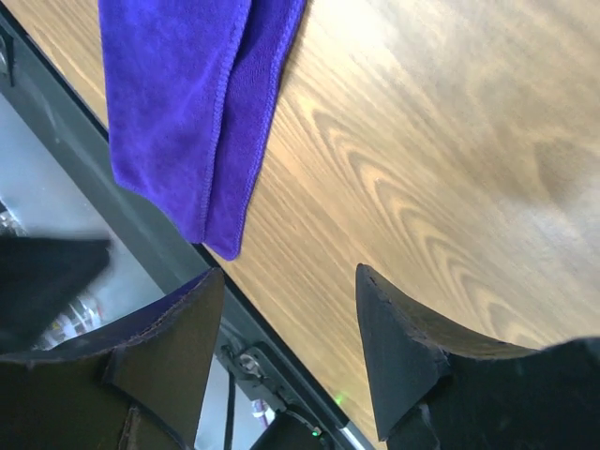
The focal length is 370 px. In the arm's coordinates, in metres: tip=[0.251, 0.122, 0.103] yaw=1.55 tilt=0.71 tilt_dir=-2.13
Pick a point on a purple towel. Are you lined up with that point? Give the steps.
Purple towel: at (192, 66)
Spot straight below the gripper: (377, 203)
Error right in the picture ~ -0.126 m
Error up in the picture ~ 0.064 m
Picture right, in the arm's axes = (cos(yaw), sin(yaw)) = (cos(1.55), sin(1.55)) = (0.021, 1.000)
Picture up, in the arm's axes = (-sin(yaw), cos(yaw)) = (-1.000, 0.021)
Move = error right * picture right + error up * picture up = -0.126 * (0.021, 1.000) + 0.064 * (-1.000, 0.021) = (-0.067, -0.125) m
New position = tip + move = (0.251, 0.122) + (-0.067, -0.125) = (0.184, -0.003) m
Distance to move = sqrt((-0.067)**2 + (-0.125)**2) = 0.142 m
Lined up (within 0.02 m)? 0.142 >= 0.02, so no
